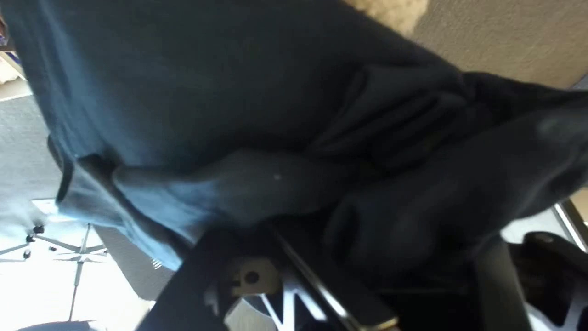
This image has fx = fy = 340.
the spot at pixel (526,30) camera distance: 60 in
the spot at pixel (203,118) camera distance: 5 in
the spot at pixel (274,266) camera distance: 4 in
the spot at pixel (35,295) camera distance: 120 in
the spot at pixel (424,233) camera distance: 4 in
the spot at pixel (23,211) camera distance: 101 in
